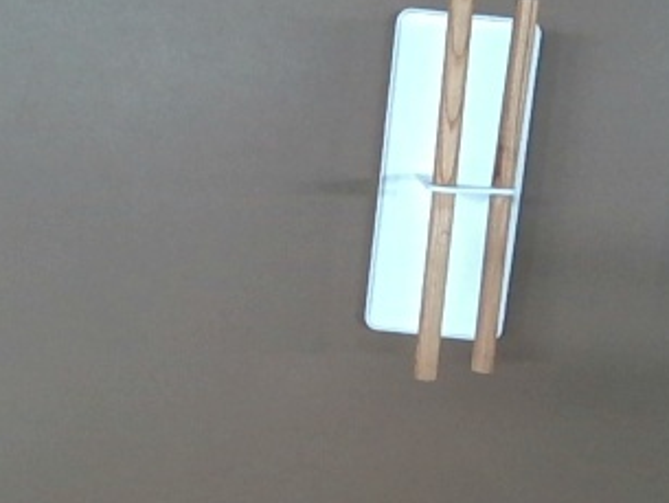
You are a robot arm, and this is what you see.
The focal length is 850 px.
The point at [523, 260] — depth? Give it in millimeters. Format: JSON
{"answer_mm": 650}
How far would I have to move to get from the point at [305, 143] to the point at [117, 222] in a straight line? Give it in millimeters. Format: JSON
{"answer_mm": 157}
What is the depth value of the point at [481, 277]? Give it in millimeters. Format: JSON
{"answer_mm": 556}
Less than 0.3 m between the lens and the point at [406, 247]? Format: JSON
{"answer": false}
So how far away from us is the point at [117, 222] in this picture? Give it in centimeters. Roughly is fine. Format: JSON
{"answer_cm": 66}
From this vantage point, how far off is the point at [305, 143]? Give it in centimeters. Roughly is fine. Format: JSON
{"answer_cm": 64}
